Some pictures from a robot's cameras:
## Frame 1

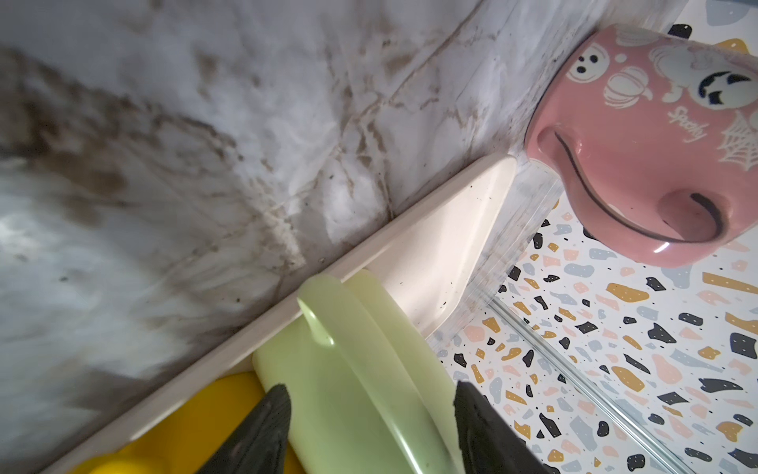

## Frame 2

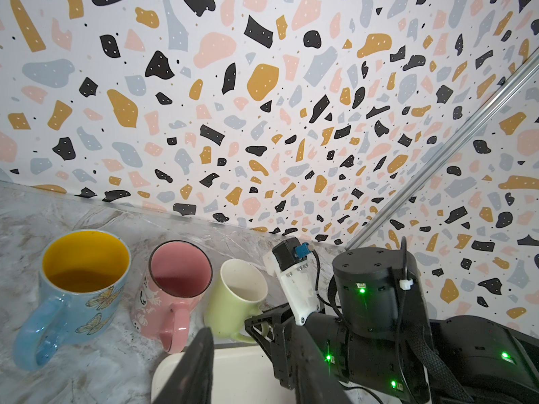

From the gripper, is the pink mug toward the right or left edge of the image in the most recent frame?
Left

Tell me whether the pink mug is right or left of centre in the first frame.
Right

